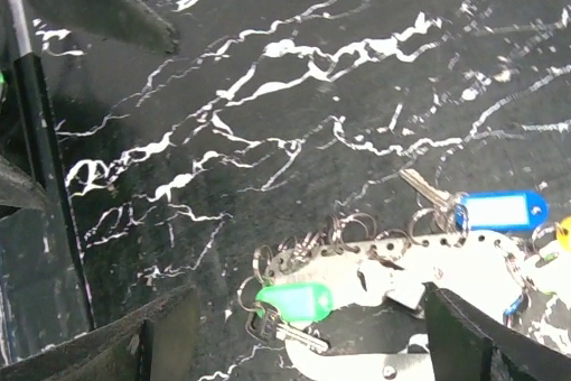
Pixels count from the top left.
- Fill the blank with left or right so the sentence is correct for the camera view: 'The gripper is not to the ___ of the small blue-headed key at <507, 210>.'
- right
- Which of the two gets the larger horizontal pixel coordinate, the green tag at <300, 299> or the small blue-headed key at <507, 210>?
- the small blue-headed key
